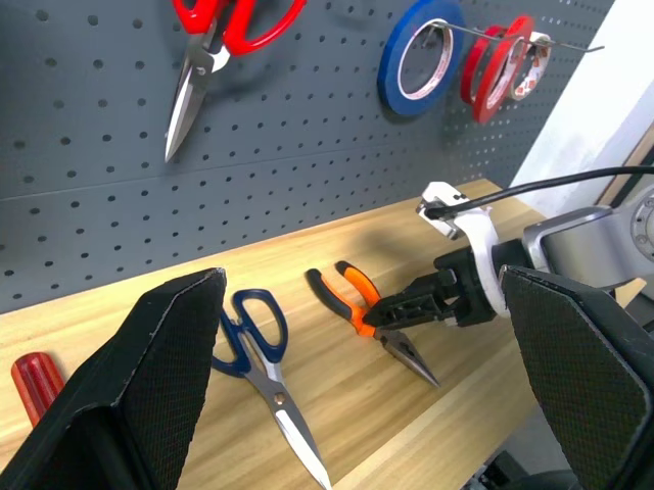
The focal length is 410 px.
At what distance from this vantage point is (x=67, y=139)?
26.2 centimetres

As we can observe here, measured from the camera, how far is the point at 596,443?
0.221 ft

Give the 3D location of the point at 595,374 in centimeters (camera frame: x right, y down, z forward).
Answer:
(4.7, 2.2, 6.8)

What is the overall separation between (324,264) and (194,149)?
0.189m

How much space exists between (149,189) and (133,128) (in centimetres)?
5.5

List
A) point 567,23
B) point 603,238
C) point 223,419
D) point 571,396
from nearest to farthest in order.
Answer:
point 571,396, point 603,238, point 223,419, point 567,23

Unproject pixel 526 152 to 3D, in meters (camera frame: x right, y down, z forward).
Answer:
(0.385, -0.176, 0.755)

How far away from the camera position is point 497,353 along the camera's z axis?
0.400 m

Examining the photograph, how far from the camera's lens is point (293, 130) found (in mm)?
373

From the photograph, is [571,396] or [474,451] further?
[474,451]

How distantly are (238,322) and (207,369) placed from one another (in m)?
0.268

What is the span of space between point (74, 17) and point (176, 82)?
0.068 m

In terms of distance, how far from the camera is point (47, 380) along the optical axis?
27.1 centimetres

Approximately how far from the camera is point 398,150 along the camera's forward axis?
1.620ft

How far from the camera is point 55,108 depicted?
0.807 ft

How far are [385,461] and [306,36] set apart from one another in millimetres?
335

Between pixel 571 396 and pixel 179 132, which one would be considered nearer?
pixel 571 396

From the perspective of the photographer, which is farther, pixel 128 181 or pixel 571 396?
pixel 128 181

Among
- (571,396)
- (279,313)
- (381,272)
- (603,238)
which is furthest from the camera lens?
(381,272)

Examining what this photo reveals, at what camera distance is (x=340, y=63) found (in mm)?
358

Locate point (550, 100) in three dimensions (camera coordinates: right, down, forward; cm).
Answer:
(38.2, -24.5, 66.9)

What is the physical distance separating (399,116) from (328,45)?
0.469ft

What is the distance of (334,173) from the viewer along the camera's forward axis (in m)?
0.447
